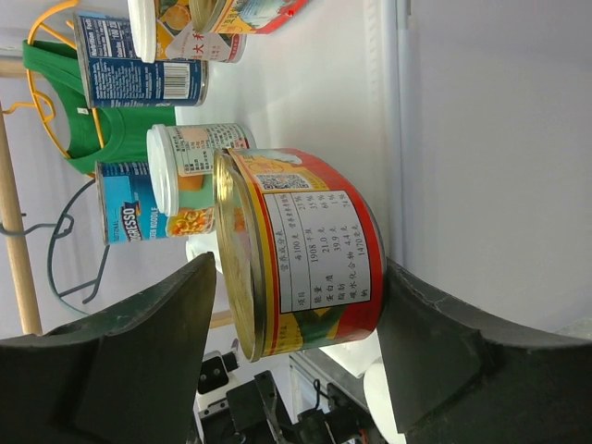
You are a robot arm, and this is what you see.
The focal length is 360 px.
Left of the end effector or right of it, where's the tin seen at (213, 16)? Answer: Compared with the jaws, the tin seen at (213, 16) is off to the left.
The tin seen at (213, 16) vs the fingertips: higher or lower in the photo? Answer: In the photo, the tin seen at (213, 16) appears higher than the fingertips.
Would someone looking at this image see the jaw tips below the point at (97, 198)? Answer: Yes.
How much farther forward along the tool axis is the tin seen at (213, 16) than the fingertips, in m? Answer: The approach depth from the fingertips to the tin seen at (213, 16) is about 0.110 metres.
